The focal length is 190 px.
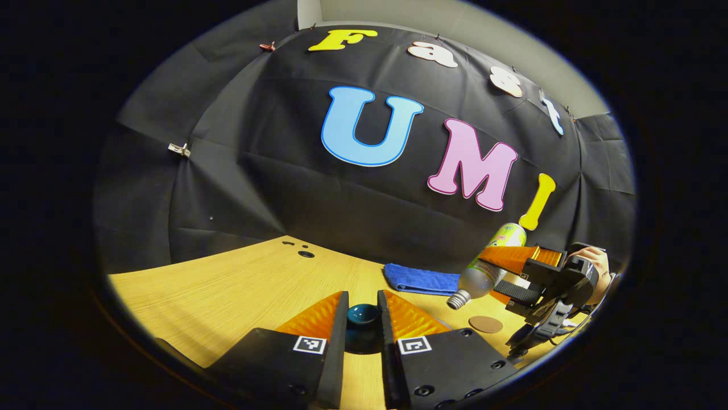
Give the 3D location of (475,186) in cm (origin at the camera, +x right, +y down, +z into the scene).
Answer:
(41.4, -8.8, 57.3)

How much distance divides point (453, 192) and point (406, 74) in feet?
1.939

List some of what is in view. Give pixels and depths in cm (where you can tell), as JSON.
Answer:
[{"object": "dark teal teacup lid", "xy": [363, 314], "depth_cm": 10.8}, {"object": "folded blue cloth", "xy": [421, 279], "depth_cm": 48.9}, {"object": "desk", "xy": [239, 285], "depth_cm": 23.2}, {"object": "round brown coaster", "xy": [485, 324]}]

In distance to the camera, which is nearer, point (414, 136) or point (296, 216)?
point (414, 136)

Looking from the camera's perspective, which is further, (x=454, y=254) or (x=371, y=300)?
(x=454, y=254)

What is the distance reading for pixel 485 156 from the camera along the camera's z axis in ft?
1.837

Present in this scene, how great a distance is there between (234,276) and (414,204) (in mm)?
567

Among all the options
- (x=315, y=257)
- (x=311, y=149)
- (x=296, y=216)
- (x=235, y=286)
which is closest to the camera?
(x=235, y=286)

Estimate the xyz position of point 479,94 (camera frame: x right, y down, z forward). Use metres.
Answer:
(0.543, -0.598, 0.553)

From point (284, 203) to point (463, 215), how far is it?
66.2cm

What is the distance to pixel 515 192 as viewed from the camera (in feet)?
1.832

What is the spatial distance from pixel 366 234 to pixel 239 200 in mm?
495

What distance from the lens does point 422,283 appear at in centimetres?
45.5

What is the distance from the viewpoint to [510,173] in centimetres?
55.4

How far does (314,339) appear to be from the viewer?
0.198 ft

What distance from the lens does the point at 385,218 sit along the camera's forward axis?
61.6cm

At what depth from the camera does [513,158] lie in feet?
1.783

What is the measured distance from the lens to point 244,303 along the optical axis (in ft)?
0.629
